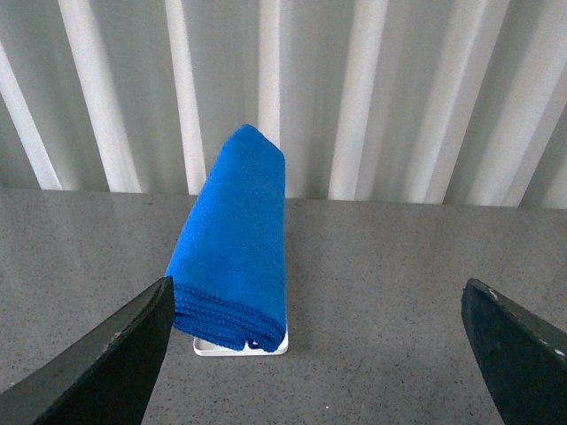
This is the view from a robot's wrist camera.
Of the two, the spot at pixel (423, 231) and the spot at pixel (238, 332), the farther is the spot at pixel (423, 231).
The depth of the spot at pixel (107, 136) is 25.3 in.
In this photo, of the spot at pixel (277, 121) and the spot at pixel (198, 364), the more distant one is the spot at pixel (277, 121).
